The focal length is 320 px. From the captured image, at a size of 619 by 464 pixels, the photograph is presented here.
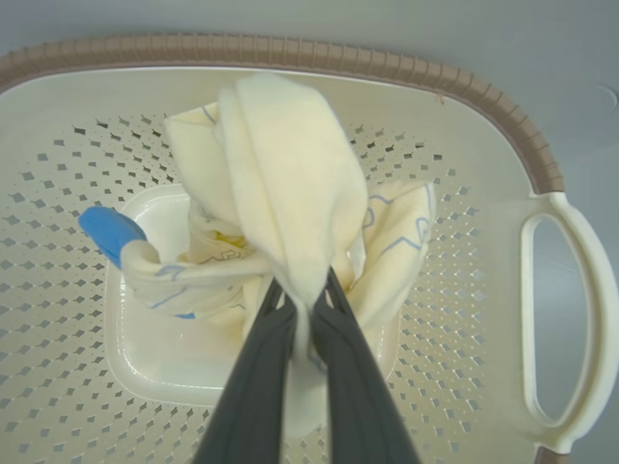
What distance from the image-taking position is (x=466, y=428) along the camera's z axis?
170mm

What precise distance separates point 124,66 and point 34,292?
16.7cm

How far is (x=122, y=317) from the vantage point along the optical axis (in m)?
0.275

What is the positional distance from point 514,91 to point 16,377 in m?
0.345

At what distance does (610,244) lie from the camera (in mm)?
354

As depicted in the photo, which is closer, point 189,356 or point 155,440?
point 155,440

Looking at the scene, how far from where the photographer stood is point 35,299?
8.28 inches

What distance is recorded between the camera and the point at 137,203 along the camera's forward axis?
0.275 metres

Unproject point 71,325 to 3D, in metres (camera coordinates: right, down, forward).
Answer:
(-0.180, 0.071, 0.237)

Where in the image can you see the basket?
(217, 51)

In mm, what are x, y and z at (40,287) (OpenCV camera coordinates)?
(-185, 39, 214)

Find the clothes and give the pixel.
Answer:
[288,180]

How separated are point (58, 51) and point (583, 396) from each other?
27.3 cm

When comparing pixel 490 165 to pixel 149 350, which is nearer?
pixel 490 165

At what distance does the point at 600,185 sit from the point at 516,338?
325 mm

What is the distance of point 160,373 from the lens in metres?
0.274

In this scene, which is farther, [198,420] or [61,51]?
[198,420]

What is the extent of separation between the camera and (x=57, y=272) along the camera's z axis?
8.92 inches

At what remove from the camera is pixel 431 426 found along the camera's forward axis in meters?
0.188
